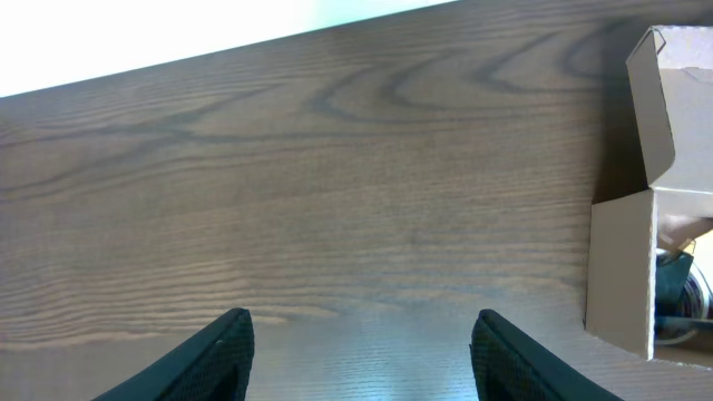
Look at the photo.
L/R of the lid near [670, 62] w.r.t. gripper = right
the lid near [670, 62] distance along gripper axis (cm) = 28.7
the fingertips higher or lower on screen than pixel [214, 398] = higher
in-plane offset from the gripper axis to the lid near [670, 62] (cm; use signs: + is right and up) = 29.1, 4.1
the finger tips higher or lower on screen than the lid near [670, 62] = lower
